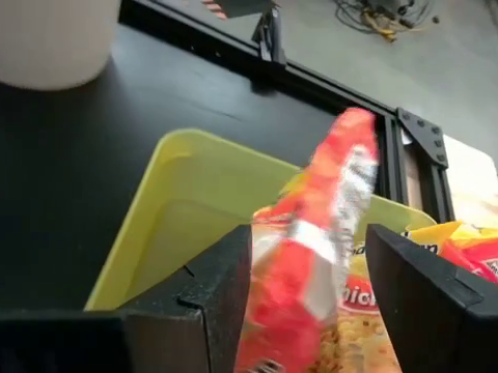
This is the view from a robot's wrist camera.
Which direction, right or left, would a robot push the upright red-orange packet @ column 317, row 249 to get it to the yellow-green bin @ column 172, row 197? -> left
With respect to the camera, is the upright red-orange packet @ column 317, row 249 moved farther or closer when it's brought to the yellow-green bin @ column 172, row 197? -> farther
